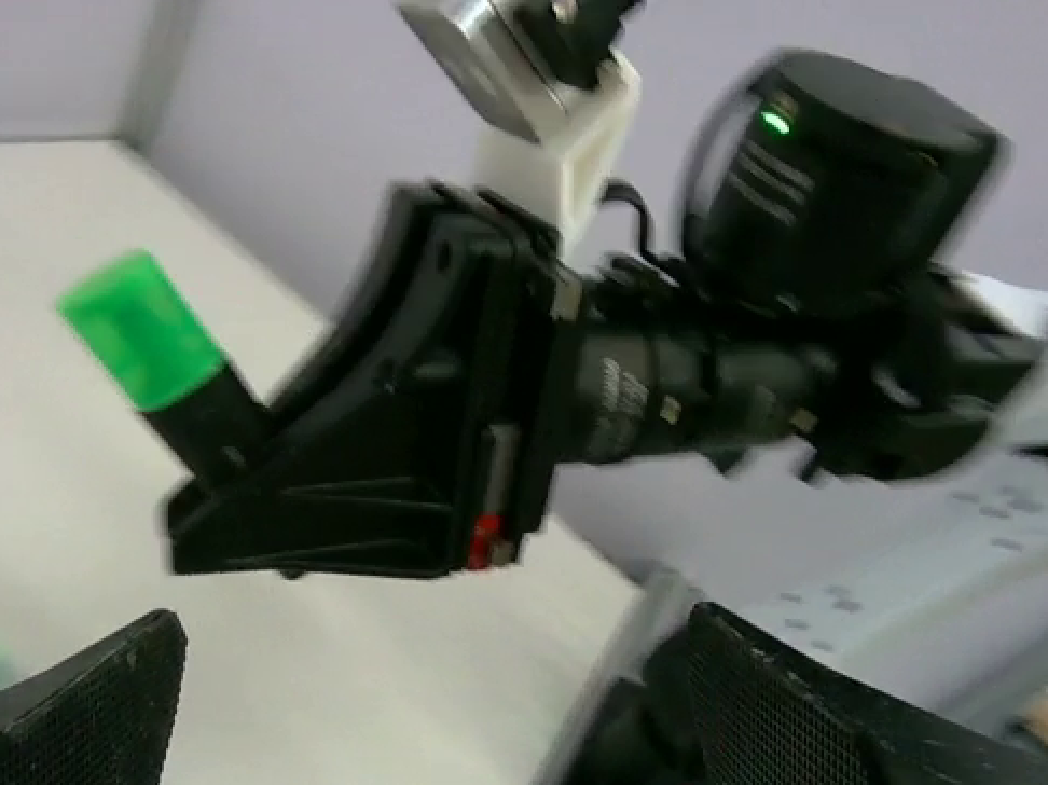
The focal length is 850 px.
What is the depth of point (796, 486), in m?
0.768
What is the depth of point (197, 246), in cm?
76.0
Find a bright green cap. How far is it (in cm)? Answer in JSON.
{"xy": [128, 311], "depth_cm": 19.9}
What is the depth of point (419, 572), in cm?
24.8
